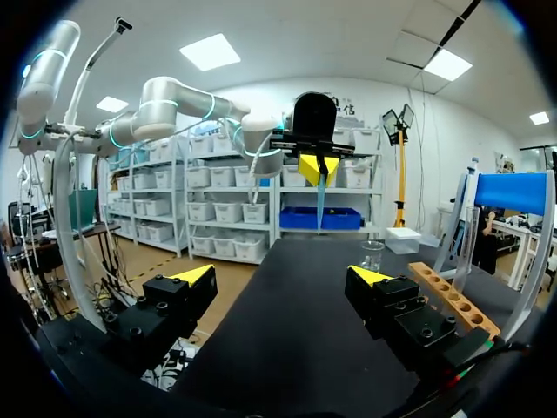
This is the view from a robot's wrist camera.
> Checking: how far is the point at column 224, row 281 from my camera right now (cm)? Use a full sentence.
The point at column 224, row 281 sits 172.0 centimeters from the camera.
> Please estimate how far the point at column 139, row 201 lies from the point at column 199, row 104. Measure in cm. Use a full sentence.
The actual distance between the point at column 139, row 201 and the point at column 199, row 104 is close to 279.5 centimeters.
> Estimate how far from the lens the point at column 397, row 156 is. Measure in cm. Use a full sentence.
The point at column 397, row 156 has a depth from the camera of 209.8 centimeters.
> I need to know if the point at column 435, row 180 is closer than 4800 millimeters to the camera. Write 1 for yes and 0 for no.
1
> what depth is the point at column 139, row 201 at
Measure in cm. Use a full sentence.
In this image, the depth of the point at column 139, row 201 is roughly 233.5 centimeters.
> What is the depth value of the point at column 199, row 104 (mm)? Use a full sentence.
The distance from the camera to the point at column 199, row 104 is 470 millimeters.
